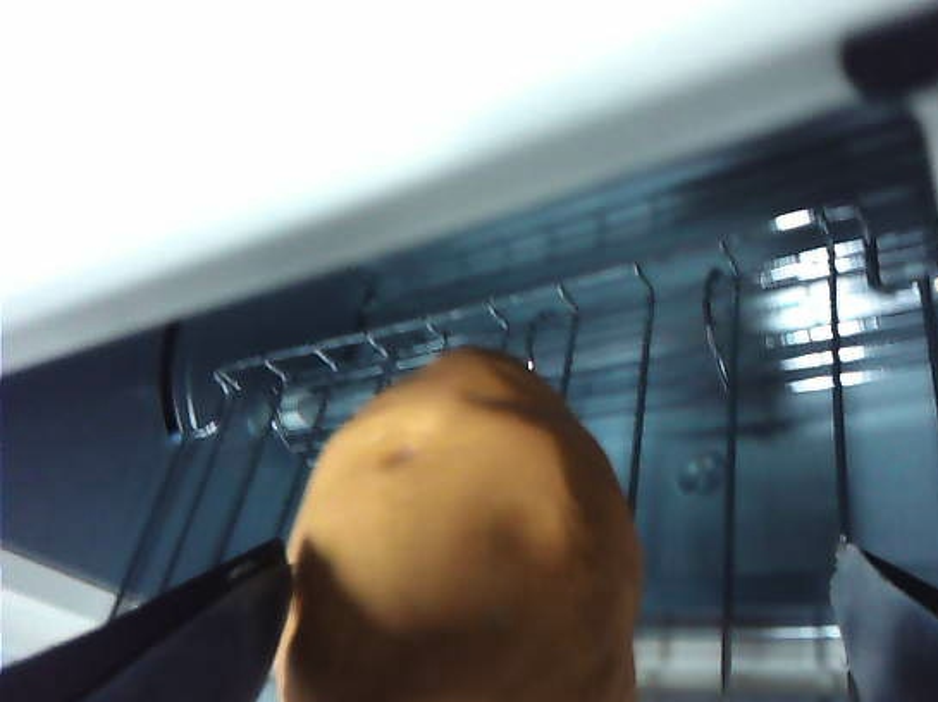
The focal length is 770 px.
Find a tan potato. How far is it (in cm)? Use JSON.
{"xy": [453, 658], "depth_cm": 10.8}
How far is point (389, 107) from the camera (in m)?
0.094
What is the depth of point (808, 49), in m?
0.079
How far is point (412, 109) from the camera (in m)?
0.094
